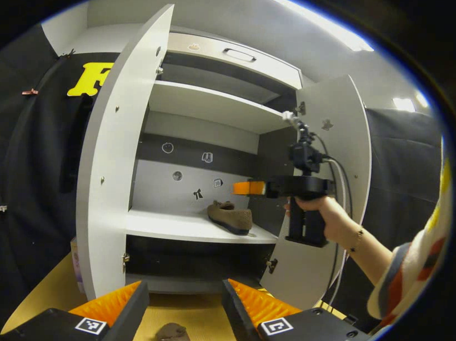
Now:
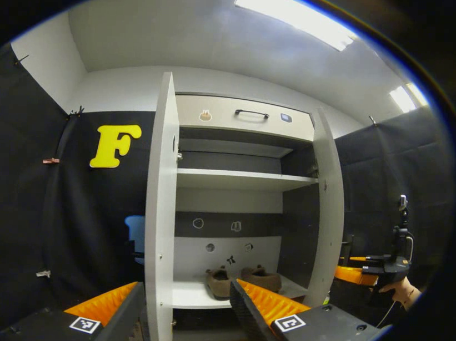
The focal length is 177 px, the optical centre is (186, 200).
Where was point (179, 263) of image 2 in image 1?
[140, 189]
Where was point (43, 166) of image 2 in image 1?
[21, 97]
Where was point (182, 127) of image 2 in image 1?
[169, 52]
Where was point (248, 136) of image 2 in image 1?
[234, 70]
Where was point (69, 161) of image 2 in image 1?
[47, 92]
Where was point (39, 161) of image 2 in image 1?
[18, 92]
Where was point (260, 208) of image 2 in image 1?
[234, 145]
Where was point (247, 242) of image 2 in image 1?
[218, 176]
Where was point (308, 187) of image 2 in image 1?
[284, 130]
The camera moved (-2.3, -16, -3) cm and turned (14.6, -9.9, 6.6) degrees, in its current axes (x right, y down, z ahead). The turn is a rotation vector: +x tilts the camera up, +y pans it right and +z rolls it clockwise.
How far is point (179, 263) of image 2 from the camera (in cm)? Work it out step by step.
Same point in image 1: (140, 189)
Lens distortion: too large to triangulate
Depth by eye ≈ 74.8 cm
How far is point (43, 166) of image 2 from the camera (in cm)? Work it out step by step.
Same point in image 1: (21, 97)
Lens distortion: too large to triangulate
Depth by eye ≈ 78.0 cm
